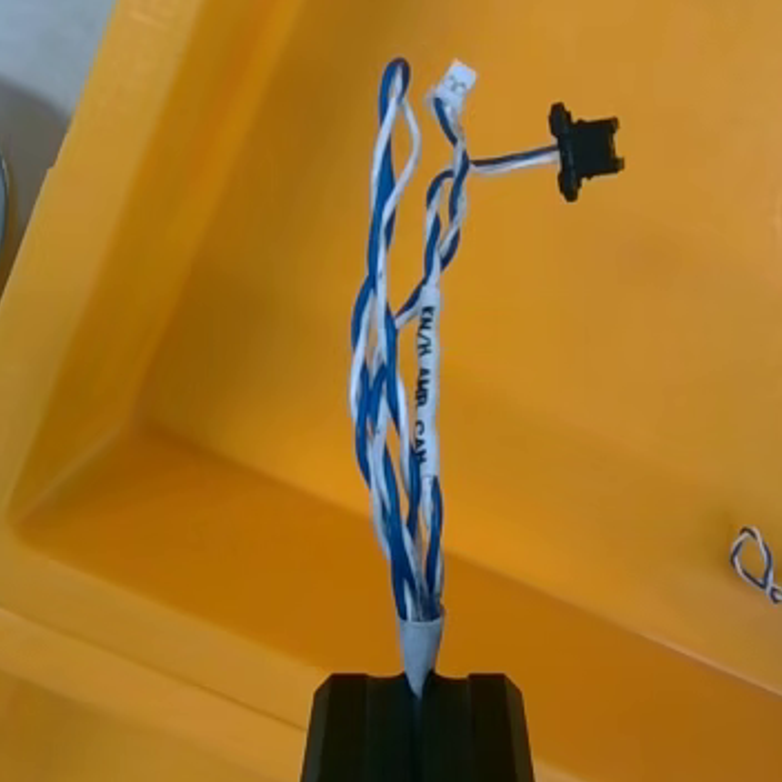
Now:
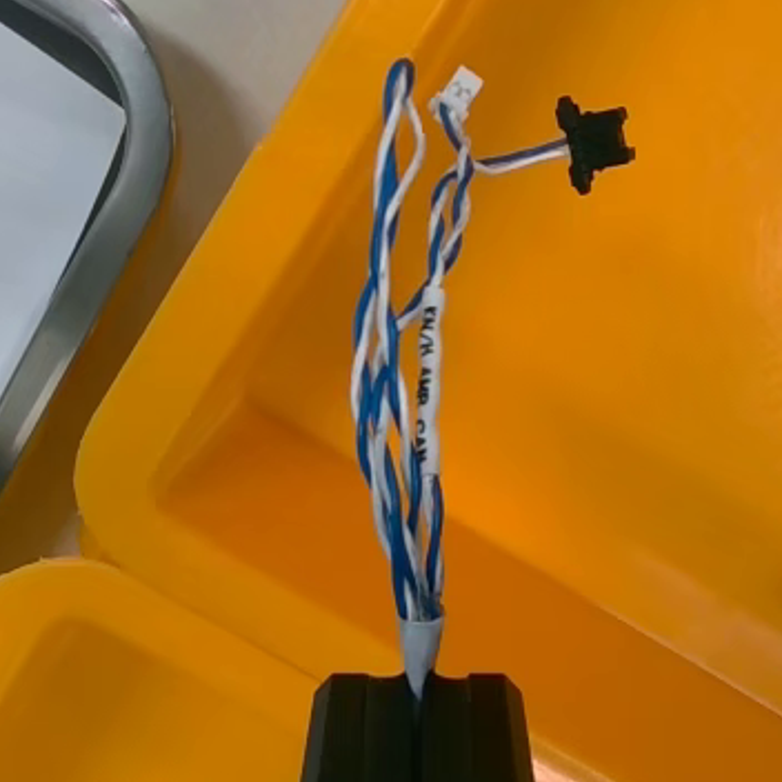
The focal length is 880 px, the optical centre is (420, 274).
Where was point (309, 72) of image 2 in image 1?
[85, 90]
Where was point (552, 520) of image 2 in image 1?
[460, 504]
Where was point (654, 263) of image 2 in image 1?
[514, 233]
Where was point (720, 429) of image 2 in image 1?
[611, 390]
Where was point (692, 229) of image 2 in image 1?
[545, 194]
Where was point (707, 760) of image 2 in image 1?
[632, 724]
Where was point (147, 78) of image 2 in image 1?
out of view
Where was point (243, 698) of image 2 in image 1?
[136, 715]
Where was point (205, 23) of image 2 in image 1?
[42, 63]
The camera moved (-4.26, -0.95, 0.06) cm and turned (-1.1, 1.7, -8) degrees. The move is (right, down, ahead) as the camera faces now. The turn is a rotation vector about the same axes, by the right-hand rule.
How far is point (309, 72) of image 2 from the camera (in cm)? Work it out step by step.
Same point in image 1: (85, 90)
Lens distortion: small
Corrected for the turn = (85, 90) rotated by (1.1, -1.7, 8) degrees = (84, 23)
Parallax in x = 84 - 309 = -225 px
Pixels from centre = 84 - 420 = -336 px
Depth = (focal length · move right - pixels from centre · move ahead) / parallax = (880 · (-4.26) - (-336) · 0.06) / (-225) = (-3748.8 - (-20.16)) / (-225) = -3728.64 / (-225) = 16.6 cm
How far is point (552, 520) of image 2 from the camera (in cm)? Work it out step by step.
Same point in image 1: (460, 504)
Lens distortion: small
Corrected for the turn = (460, 504) rotated by (1.1, -1.7, 8) degrees = (403, 487)
Parallax in x = 403 - 552 = -149 px
Pixels from centre = 403 - 420 = -17 px
Depth = (focal length · move right - pixels from centre · move ahead) / parallax = (880 · (-4.26) - (-17) · 0.06) / (-149) = (-3748.8 - (-1.02)) / (-149) = -3747.78 / (-149) = 25.2 cm
